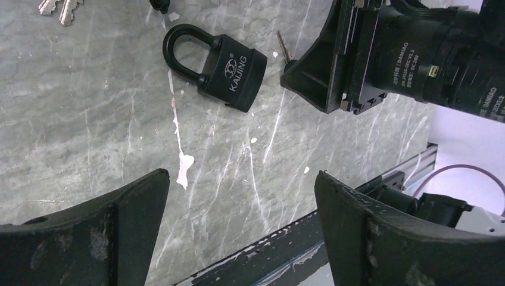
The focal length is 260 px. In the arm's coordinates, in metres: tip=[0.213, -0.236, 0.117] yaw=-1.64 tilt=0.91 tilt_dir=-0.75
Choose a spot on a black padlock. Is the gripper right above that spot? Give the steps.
Black padlock: pixel (228, 80)
Going straight down, the gripper lands at: (170, 142)
Error right in the picture ≈ 0.042 m
Error up in the picture ≈ 0.053 m
Picture right, in the arm's axes = (cos(yaw), sin(yaw)) = (cos(-1.64), sin(-1.64)) = (-0.069, -0.998)
Picture up, in the arm's axes = (-sin(yaw), cos(yaw)) = (0.998, -0.069)
Move = error right × picture right + error up × picture up = 0.042 × (-0.069, -0.998) + 0.053 × (0.998, -0.069) = (0.050, -0.046) m
Goal = tip + move = (0.213, -0.236) + (0.050, -0.046) = (0.263, -0.282) m
Distance to move = √(0.050² + (-0.046)²) = 0.068 m
Lined up (within 0.02 m)? 0.068 ≥ 0.02, so no
